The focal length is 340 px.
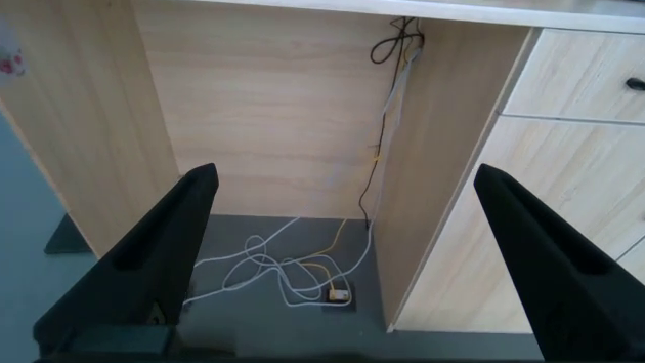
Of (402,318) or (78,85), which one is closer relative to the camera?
(78,85)

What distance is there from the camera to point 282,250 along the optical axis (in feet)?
4.200

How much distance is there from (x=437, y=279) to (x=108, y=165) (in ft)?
2.778

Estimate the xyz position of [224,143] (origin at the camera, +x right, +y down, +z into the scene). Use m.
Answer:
(-0.330, -0.128, 1.157)

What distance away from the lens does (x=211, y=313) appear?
1.112 m

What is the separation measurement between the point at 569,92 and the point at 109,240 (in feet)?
3.234

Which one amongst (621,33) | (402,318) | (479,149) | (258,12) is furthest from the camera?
(402,318)

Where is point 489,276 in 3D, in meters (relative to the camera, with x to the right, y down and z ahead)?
(0.418, 0.237, 0.846)

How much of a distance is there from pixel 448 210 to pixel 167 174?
895mm

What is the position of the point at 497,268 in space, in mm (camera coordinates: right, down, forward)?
(421, 209, 817)

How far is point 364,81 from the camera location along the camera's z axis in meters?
1.013

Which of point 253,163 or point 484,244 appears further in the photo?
point 253,163

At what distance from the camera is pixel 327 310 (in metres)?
1.138

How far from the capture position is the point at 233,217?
4.512 feet

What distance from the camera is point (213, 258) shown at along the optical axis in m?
1.243

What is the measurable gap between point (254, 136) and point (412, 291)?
0.683 m

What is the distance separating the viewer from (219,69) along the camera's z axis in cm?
98.6

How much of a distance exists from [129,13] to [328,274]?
977 mm

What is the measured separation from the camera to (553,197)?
65.0cm

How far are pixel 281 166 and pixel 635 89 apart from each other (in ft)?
3.124

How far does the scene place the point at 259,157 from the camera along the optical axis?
1.199 metres

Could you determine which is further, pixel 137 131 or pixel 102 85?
pixel 137 131

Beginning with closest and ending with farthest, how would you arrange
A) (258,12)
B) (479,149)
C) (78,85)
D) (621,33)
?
(621,33), (479,149), (78,85), (258,12)
